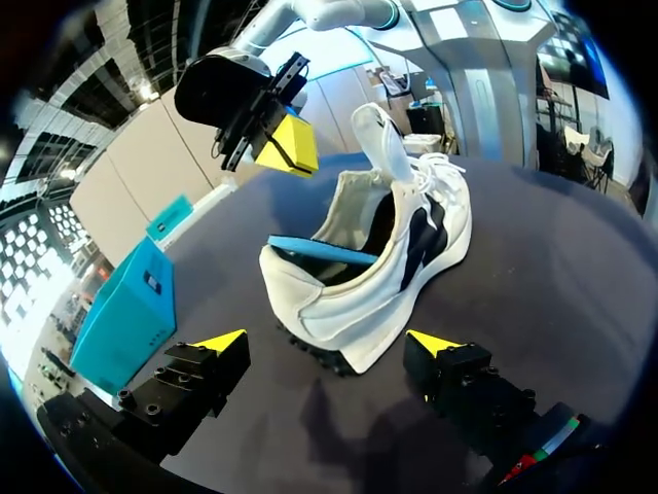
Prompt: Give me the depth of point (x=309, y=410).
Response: approx. 15.6 cm

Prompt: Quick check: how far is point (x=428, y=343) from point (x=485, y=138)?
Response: approx. 72.2 cm

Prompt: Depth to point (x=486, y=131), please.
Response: approx. 45.8 cm

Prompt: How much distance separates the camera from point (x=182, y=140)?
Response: approx. 150.8 cm

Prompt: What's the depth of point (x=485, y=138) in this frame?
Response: approx. 47.8 cm

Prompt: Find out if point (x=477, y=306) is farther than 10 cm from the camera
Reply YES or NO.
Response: YES

